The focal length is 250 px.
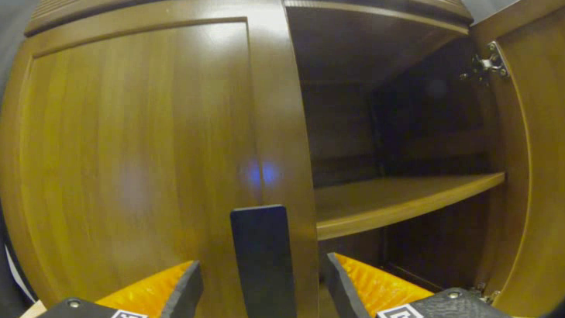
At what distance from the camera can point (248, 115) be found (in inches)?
7.44

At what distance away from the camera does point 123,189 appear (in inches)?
6.56

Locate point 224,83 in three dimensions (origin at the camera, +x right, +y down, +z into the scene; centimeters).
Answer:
(-4.6, -6.9, 18.7)

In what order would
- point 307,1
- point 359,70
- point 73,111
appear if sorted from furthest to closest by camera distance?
point 359,70
point 307,1
point 73,111

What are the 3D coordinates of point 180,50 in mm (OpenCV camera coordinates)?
(-87, -106, 181)

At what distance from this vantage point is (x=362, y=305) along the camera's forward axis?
95 millimetres

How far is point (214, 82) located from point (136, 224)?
5.76 inches

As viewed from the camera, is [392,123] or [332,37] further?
[392,123]

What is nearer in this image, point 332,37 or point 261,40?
point 261,40

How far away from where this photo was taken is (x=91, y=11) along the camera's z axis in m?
0.161

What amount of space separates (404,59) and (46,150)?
1.822 feet

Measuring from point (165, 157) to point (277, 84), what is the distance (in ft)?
0.369

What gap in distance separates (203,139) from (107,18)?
0.184m

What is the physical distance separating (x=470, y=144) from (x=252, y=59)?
374 mm

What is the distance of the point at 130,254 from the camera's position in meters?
0.164

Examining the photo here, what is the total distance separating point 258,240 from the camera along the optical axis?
0.152 metres

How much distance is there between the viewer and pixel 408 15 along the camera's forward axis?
9.52 inches

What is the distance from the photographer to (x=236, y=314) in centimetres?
17.7

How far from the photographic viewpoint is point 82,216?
0.157 m

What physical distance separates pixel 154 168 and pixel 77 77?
0.427ft

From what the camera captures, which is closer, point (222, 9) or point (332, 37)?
point (222, 9)

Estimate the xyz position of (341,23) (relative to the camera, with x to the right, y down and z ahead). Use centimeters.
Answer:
(7.9, -19.0, 26.3)

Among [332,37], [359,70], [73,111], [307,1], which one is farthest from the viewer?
[359,70]
